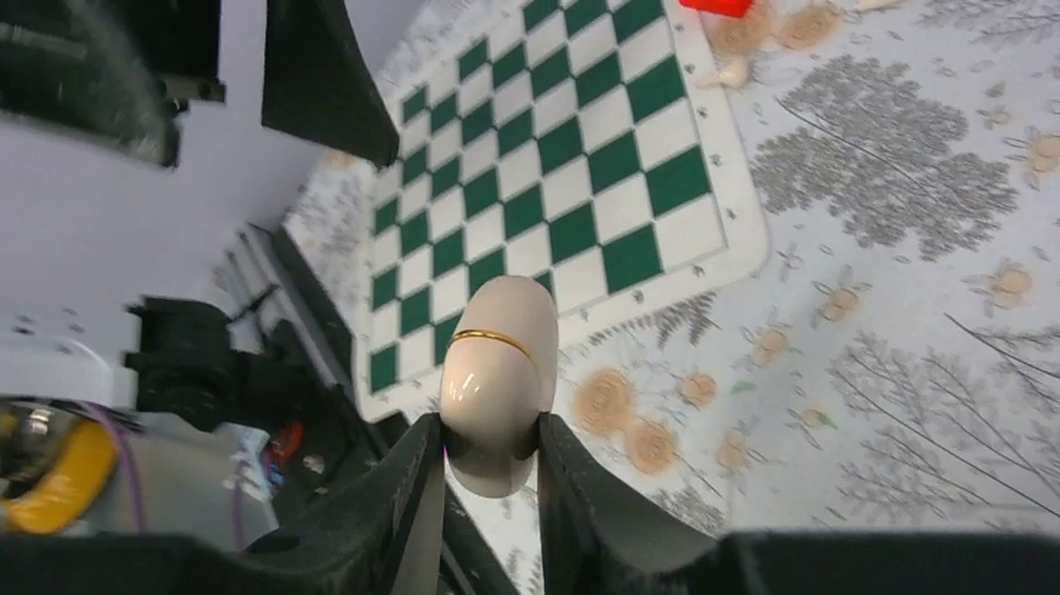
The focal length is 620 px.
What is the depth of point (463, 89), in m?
0.540
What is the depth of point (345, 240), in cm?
59.5
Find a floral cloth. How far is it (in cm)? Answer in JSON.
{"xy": [852, 393], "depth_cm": 27.4}
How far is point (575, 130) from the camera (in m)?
0.434
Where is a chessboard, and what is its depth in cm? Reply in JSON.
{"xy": [566, 181], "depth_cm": 42.5}
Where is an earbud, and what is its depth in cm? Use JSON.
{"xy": [499, 370], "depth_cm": 13.0}
